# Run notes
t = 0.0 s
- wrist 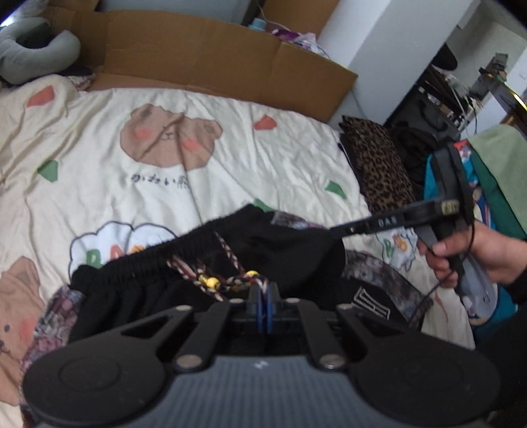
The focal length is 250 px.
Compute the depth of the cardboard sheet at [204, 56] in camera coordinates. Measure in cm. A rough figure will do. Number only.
53

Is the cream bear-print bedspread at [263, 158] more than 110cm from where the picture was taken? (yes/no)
no

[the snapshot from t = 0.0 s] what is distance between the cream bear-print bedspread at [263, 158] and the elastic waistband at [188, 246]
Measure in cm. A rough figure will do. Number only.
28

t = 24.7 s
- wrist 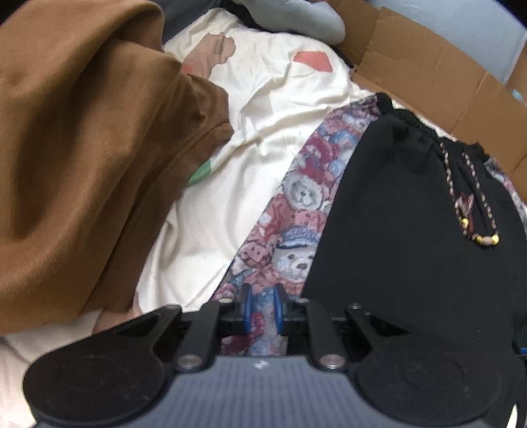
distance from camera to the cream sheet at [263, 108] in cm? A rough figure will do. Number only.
27

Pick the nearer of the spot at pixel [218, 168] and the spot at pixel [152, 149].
spot at pixel [152, 149]

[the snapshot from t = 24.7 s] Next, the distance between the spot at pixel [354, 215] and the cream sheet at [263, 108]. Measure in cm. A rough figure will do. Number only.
16

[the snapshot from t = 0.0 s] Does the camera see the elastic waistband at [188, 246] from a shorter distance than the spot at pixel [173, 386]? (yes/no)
no

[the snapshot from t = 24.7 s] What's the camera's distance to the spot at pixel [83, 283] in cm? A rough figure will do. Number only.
11

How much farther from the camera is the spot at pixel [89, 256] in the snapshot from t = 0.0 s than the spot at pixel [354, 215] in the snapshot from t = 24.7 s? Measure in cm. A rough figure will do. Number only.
5

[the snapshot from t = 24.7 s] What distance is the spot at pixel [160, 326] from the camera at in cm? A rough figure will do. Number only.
8

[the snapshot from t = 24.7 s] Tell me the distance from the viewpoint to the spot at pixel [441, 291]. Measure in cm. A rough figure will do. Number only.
18

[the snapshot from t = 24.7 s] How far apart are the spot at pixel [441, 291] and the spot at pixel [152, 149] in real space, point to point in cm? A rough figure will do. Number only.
28

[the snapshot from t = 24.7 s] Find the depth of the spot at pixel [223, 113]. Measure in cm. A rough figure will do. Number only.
23

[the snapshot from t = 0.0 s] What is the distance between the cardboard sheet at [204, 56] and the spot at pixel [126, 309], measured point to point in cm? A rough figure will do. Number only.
65

